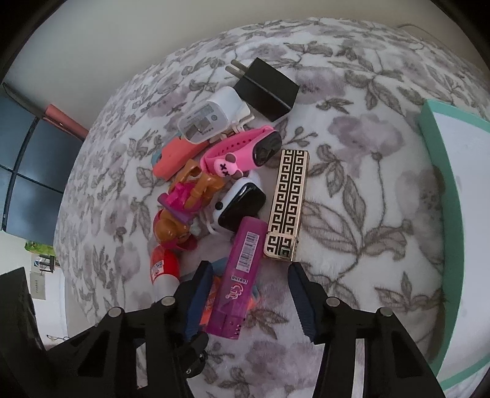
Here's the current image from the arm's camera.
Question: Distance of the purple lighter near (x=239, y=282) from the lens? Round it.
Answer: ~4 in

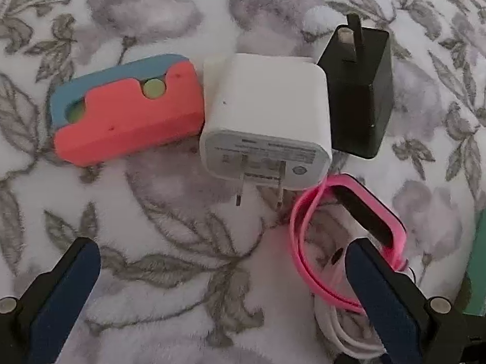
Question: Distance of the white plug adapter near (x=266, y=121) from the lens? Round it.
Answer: ~4 in

